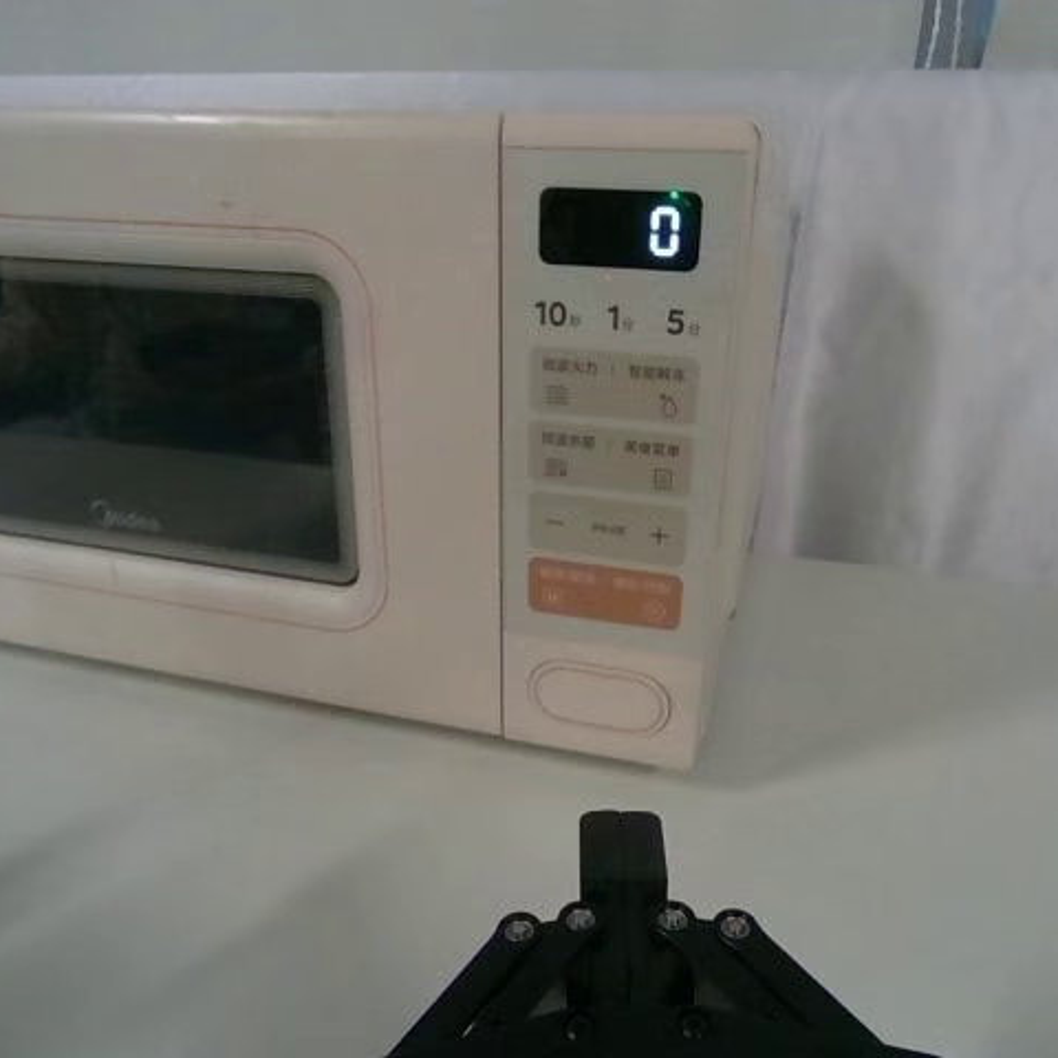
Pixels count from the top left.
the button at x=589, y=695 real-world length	2.2 in.
